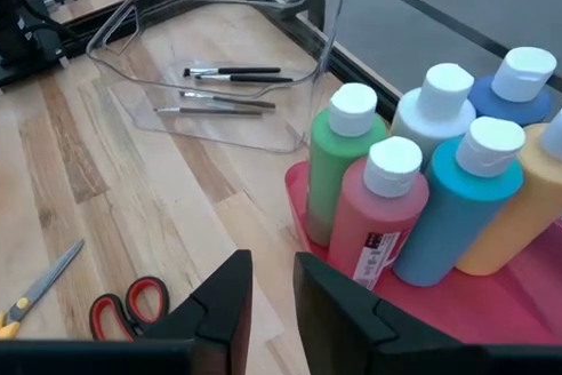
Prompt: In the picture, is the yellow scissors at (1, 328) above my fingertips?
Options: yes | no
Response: no

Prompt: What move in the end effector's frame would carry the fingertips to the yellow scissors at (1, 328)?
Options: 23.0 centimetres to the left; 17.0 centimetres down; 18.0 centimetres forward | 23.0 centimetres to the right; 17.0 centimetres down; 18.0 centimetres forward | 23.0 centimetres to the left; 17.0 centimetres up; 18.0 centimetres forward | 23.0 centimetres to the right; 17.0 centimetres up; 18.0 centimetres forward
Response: 23.0 centimetres to the left; 17.0 centimetres down; 18.0 centimetres forward

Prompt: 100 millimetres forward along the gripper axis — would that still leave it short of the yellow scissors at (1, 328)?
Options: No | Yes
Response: Yes

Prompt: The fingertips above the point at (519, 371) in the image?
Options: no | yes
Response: yes

